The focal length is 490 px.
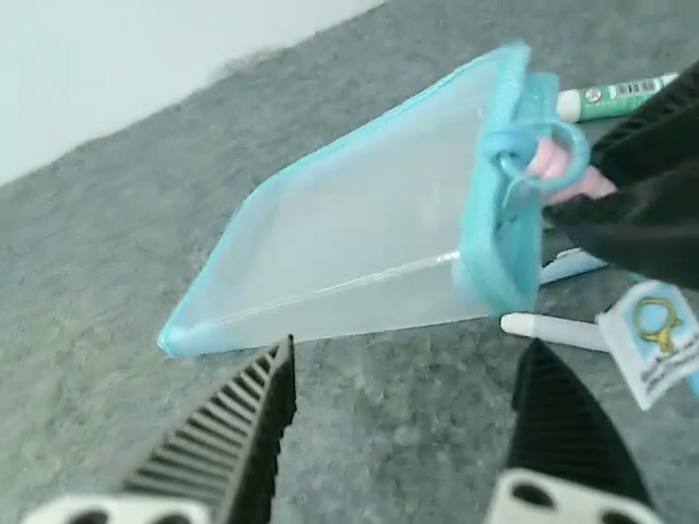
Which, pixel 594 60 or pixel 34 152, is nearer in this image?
pixel 594 60

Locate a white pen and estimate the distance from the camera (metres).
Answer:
(552, 329), 0.230 metres

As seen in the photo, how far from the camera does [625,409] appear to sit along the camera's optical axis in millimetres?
211

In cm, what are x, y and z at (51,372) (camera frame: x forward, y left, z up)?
(30.4, 18.2, -6.7)

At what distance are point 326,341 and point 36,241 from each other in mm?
252

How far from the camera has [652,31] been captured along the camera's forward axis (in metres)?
0.297

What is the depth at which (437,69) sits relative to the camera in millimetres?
337

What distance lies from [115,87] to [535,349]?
41.8 cm

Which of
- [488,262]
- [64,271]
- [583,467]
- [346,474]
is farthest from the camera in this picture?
[64,271]

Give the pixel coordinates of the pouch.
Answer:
(360,229)

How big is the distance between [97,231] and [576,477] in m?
0.362

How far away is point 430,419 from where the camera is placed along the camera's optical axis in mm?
230

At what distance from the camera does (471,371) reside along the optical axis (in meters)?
0.235

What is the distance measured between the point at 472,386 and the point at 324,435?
0.075 metres

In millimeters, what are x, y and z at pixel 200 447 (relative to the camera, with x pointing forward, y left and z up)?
(87, 26, -32)

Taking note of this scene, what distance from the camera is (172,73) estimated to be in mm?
418

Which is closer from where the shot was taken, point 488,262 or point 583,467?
point 583,467

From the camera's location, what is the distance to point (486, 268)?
145 millimetres

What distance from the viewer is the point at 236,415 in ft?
0.315
